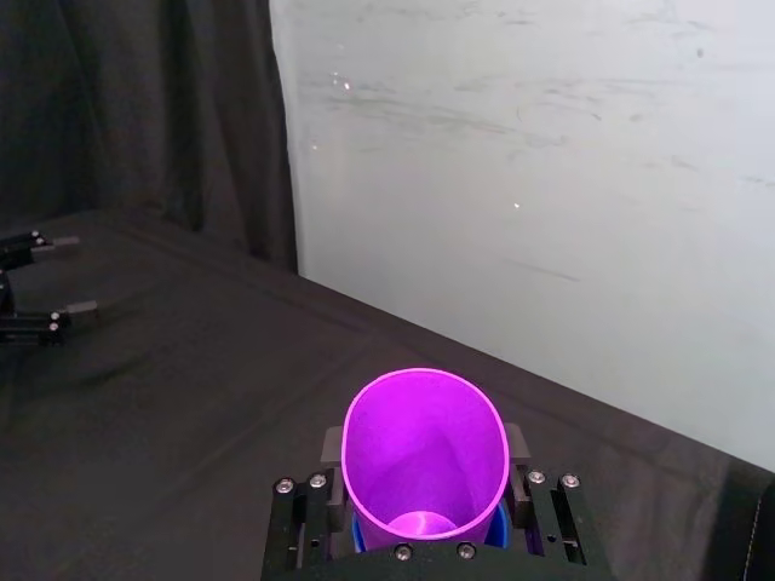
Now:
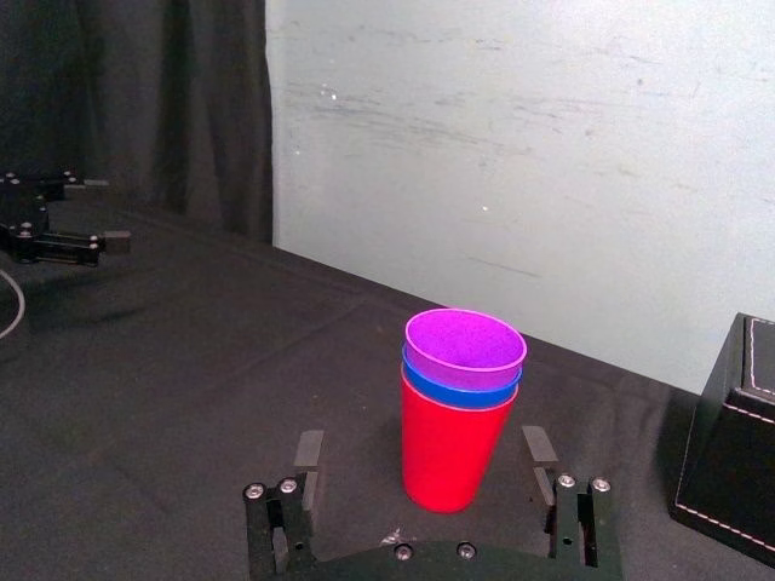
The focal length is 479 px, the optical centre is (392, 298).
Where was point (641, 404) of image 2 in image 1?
[688, 490]
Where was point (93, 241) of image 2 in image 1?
[54, 320]
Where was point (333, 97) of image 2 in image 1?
[346, 86]
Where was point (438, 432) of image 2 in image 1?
out of view
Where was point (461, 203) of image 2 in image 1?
[490, 201]
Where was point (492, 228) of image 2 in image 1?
[525, 227]
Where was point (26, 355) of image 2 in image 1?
[3, 438]
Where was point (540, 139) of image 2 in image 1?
[577, 127]
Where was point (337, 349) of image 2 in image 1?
[331, 415]
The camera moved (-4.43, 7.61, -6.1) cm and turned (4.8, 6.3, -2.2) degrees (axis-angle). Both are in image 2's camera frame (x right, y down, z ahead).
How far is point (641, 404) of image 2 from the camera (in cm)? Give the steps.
In image 1: (688, 490)
Lens distortion: small
Corrected for the turn = (688, 490) rotated by (-4.8, -6.3, 2.2) degrees = (621, 535)
Parallax in y = 535 − 404 = 131 px
Pixels from centre = 535 − 298 = 237 px
Depth = (focal length × move down − pixels from centre × move ahead) ÷ parallax = (479 × 7.61 − 237 × (-6.1)) ÷ 131 = (3645.19 − (-1445.7)) ÷ 131 = 5090.89 ÷ 131 = 38.9 cm
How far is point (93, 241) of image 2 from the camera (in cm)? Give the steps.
In image 1: (54, 320)
Lens distortion: small
Corrected for the turn = (54, 320) rotated by (-4.8, -6.3, 2.2) degrees = (-36, 349)
Parallax in x = -36 − 93 = -129 px
Pixels from centre = -36 − 392 = -428 px
Depth = (focal length × move right − pixels from centre × move ahead) ÷ parallax = (479 × (-4.43) − (-428) × (-6.1)) ÷ (-129) = (-2121.97 − 2610.8) ÷ (-129) = -4732.77 ÷ (-129) = 36.7 cm
